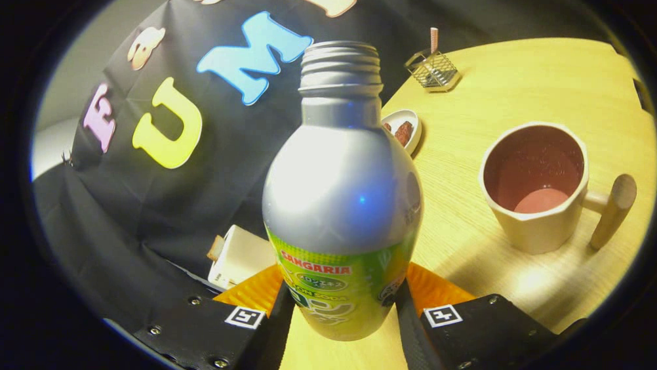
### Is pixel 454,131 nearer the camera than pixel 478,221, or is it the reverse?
pixel 478,221

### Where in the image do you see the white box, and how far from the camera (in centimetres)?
241,255, 42 centimeters

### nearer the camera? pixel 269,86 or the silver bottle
silver bottle

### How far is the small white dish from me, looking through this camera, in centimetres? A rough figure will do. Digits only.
43

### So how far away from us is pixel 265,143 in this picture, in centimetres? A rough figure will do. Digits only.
63

